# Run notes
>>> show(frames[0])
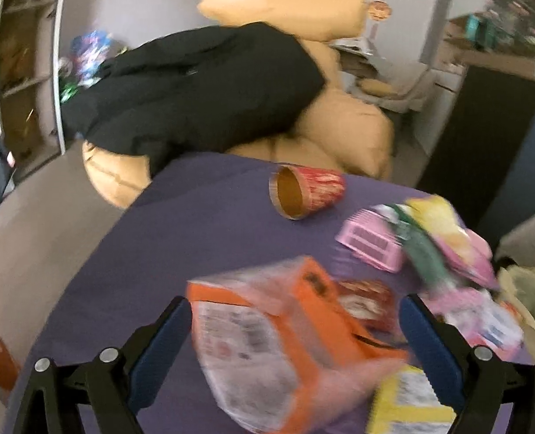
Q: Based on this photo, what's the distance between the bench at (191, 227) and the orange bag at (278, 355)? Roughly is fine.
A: 18 centimetres
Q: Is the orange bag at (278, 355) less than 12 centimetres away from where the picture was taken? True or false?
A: False
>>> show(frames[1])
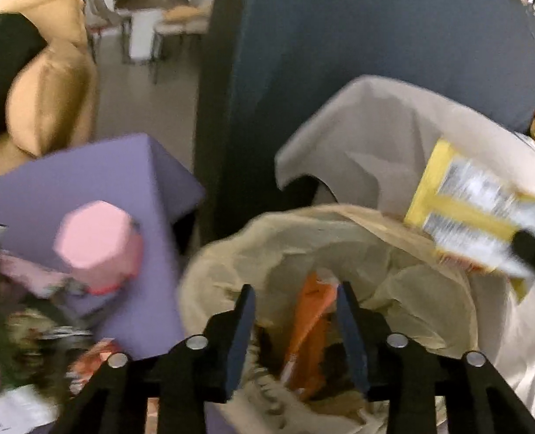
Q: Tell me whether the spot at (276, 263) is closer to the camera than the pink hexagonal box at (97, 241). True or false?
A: False
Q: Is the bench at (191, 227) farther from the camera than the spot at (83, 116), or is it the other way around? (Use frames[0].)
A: The spot at (83, 116)
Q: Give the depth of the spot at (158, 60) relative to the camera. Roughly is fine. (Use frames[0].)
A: 55 centimetres
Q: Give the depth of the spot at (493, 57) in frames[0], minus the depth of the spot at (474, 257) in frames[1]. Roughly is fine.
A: 30 centimetres
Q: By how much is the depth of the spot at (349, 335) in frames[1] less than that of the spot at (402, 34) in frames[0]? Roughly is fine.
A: 295 centimetres
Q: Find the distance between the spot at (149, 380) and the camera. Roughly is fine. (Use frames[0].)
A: 7 centimetres
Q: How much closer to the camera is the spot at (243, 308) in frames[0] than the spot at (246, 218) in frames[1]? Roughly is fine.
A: 26 centimetres
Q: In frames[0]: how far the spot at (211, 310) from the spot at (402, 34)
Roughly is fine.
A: 454 centimetres
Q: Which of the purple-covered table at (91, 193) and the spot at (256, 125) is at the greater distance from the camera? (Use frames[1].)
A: The spot at (256, 125)
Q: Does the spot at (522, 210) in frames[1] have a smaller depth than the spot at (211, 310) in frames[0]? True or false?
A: True
